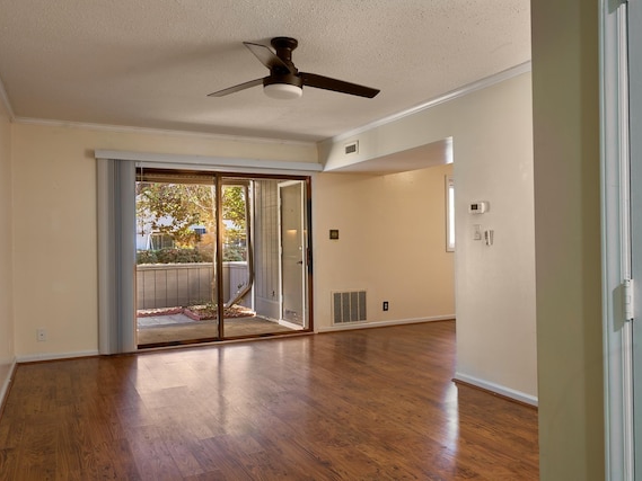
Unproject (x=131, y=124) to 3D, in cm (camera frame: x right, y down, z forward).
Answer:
(-206, -126, 534)

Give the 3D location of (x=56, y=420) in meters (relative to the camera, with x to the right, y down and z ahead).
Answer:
(-1.80, 1.23, 3.35)

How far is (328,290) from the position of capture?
6616mm

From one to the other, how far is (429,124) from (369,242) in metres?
2.55

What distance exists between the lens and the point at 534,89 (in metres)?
1.62

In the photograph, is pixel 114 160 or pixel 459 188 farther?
pixel 114 160

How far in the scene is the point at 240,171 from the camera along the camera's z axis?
6.07m

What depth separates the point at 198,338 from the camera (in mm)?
5998

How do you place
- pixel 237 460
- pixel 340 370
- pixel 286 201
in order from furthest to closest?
1. pixel 286 201
2. pixel 340 370
3. pixel 237 460

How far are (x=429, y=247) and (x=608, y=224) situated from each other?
6000mm

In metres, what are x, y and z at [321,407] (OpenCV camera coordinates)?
(0.00, 1.21, 3.58)

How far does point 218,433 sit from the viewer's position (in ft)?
10.2

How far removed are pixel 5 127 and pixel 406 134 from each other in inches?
147

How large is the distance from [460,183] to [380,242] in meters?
2.80

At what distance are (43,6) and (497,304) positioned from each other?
3631mm

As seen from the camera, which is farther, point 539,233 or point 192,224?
point 192,224

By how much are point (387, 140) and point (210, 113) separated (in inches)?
72.5

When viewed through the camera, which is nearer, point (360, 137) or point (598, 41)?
point (598, 41)

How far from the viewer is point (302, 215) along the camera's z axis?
6626 mm

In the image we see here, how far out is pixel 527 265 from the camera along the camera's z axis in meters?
3.69

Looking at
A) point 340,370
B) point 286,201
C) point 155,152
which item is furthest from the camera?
point 286,201

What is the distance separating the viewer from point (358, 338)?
6.14 m

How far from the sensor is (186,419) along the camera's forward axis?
334cm
